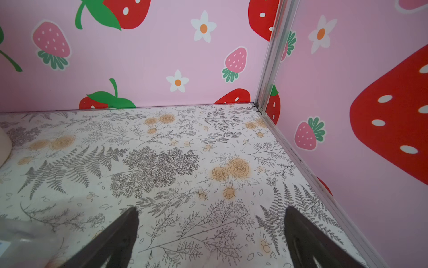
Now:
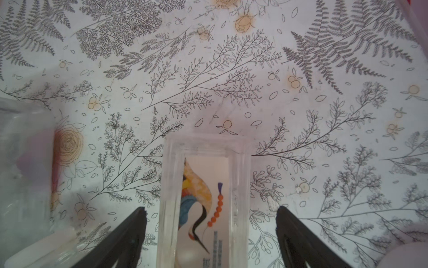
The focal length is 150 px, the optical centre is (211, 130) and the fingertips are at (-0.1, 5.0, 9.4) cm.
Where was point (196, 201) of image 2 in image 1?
out of view
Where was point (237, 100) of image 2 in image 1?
[221, 256]
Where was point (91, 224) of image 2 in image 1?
out of view
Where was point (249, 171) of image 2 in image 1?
out of view
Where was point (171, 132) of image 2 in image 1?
out of view
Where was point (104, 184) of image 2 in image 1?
out of view
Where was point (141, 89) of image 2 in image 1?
[145, 231]
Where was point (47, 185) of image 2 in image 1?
out of view
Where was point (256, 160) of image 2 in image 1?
out of view
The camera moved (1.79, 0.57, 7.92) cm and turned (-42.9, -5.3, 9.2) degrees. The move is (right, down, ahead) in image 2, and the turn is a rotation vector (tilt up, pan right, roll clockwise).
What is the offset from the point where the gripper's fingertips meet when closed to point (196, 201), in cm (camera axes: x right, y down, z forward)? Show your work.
Match in image 1: out of view, so can't triangulate
Depth ≈ 8.5 cm
Right of the camera ≈ -0.9 cm
Down from the camera ≈ 3.8 cm
From the fingertips = (right, down, depth) − fingertips = (-0.9, 3.8, 8.5) − (-0.1, 5.0, 9.4) = (-0.8, -1.2, -0.9) cm
Between the fingers? maybe
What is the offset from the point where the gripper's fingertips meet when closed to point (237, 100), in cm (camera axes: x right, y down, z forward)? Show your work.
Match in image 1: (221, 256)
Lens distortion: small, but non-square pixels can throw off triangulation
Depth ≈ 15.5 cm
Right of the camera ≈ 2.6 cm
Down from the camera ≈ -2.9 cm
From the fingertips = (right, down, depth) − fingertips = (2.6, -2.9, 15.5) − (-0.1, 5.0, 9.4) = (2.7, -7.9, 6.1) cm
Between the fingers? no
